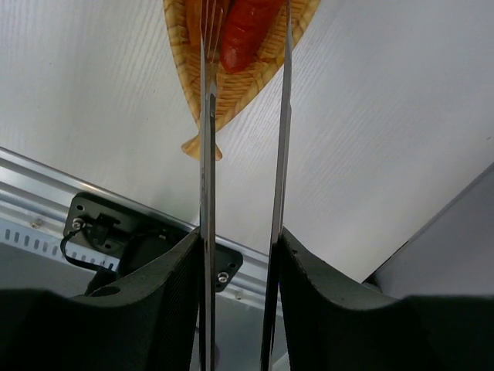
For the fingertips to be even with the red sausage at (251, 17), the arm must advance 0.14 metres.
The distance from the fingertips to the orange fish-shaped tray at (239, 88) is 0.12 metres.
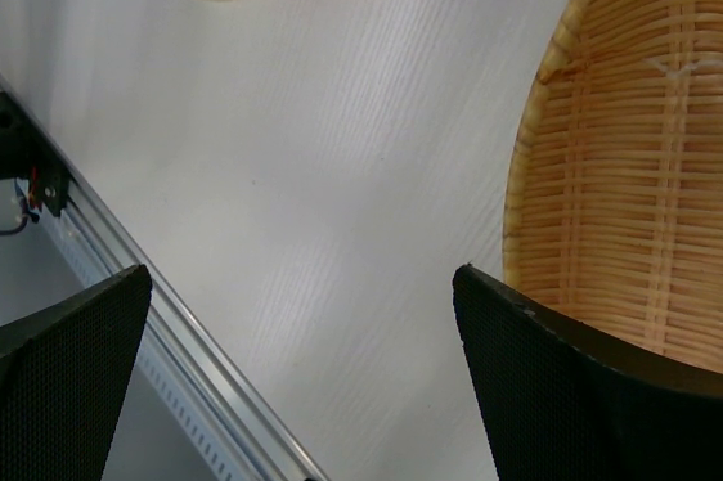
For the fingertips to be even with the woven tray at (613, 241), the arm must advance 0.04 metres.
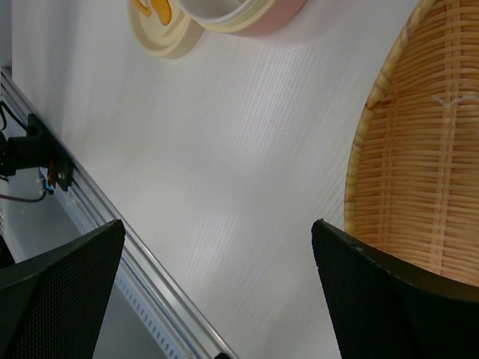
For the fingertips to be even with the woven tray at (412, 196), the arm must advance 0.04 metres.
